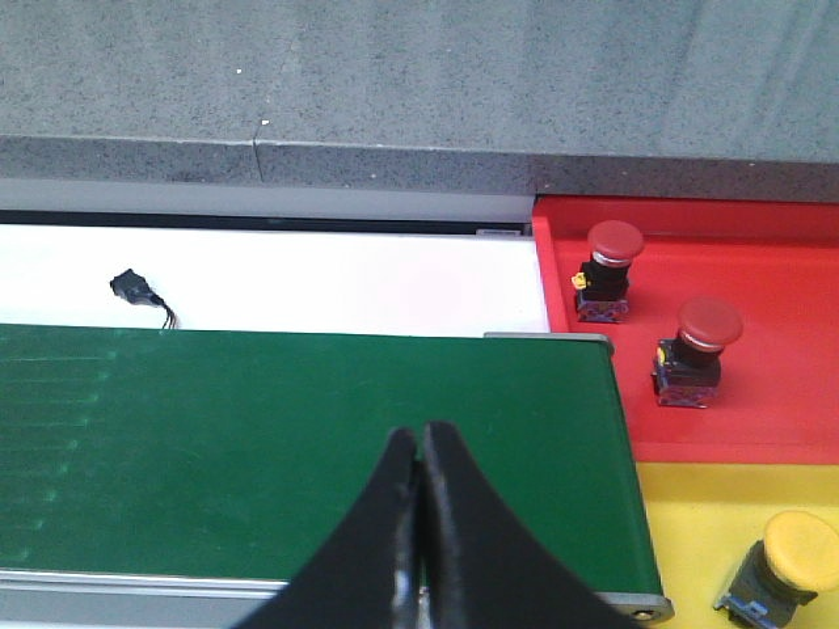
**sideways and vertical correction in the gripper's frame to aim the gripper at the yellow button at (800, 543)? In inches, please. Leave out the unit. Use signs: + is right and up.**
(6.9, -5.5)

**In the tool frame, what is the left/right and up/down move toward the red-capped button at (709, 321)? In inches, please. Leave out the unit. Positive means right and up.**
(7.0, -3.1)

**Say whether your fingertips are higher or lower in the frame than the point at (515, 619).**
higher

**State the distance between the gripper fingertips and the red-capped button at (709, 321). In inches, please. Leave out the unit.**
12.9

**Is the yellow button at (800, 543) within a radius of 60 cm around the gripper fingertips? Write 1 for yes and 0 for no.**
1

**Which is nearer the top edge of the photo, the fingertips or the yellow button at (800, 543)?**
the fingertips

